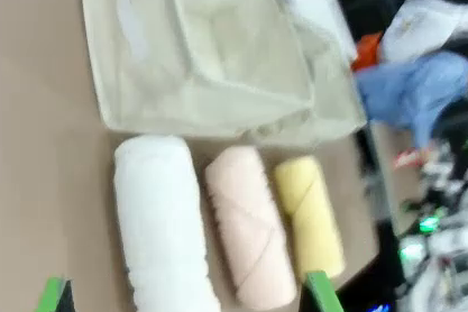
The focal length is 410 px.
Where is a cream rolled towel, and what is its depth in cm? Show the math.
Position in the image: (248, 228)
Opposite edges: (227, 148), (273, 309)
Span in the image = sqrt((273 - 227)^2 + (309 - 148)^2) = 167 px
Actual span ≈ 21.3 cm
Depth = focal length * actual span / span in the image = 410 * 21.3 / 167 = 52.3 cm
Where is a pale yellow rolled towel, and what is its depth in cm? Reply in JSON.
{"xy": [309, 214], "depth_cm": 63.9}
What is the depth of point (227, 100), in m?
0.432
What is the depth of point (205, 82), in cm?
37.5
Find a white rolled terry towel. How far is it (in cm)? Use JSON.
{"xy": [165, 238], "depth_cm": 37.4}
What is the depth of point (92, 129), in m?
0.425
